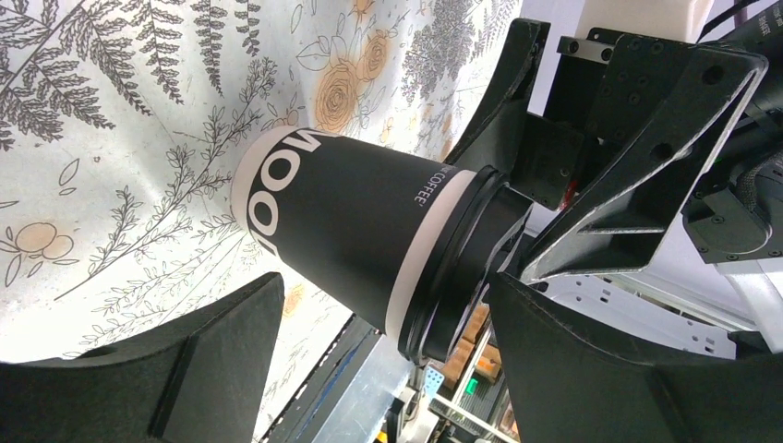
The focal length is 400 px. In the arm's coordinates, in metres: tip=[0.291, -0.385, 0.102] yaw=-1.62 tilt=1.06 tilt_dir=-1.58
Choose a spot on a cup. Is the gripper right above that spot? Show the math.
Cup: at (351, 230)
Spot straight below the gripper: (345, 256)
Offset right in the picture ≈ 0.008 m
Offset up in the picture ≈ 0.007 m
Picture right, in the arm's axes = (cos(yaw), sin(yaw)) = (cos(-1.62), sin(-1.62)) = (-0.049, -0.999)
Picture up, in the arm's axes = (-sin(yaw), cos(yaw)) = (0.999, -0.049)
Move = offset right × picture right + offset up × picture up = 0.008 × (-0.049, -0.999) + 0.007 × (0.999, -0.049) = (0.007, -0.008) m
Goal = tip + move = (0.291, -0.385) + (0.007, -0.008) = (0.298, -0.393) m
Length of the move = √(0.007² + (-0.008)²) = 0.011 m
Lined up (within 0.02 m)? 0.011 < 0.02, so yes
